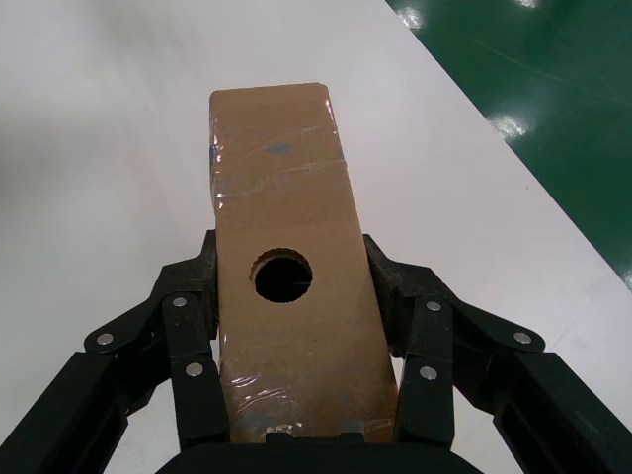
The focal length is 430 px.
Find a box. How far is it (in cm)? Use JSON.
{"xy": [306, 369], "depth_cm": 12.3}
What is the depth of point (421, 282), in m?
0.126
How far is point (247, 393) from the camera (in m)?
0.120
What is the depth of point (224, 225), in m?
0.149
